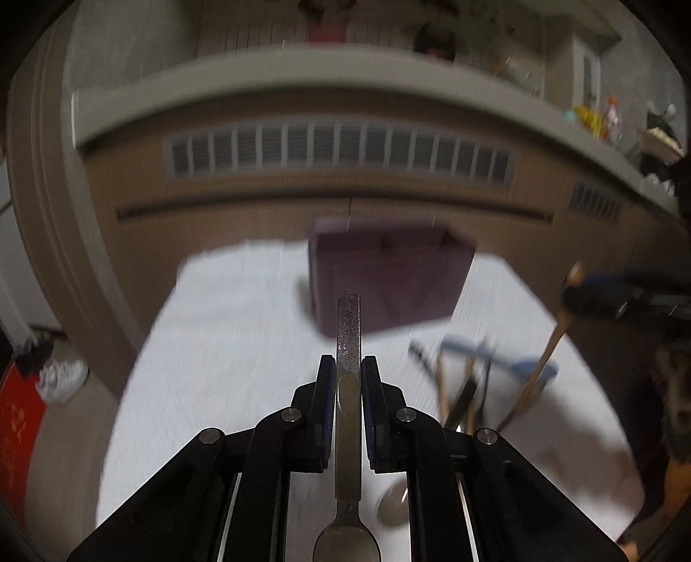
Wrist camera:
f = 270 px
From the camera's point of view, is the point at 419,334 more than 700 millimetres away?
Nope.

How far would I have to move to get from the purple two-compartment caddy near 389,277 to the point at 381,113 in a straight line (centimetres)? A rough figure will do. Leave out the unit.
25

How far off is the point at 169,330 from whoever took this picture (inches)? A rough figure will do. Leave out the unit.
11

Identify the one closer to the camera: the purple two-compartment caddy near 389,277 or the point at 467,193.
purple two-compartment caddy near 389,277

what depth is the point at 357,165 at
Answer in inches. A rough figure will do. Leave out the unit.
14

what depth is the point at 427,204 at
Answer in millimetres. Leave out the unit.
417

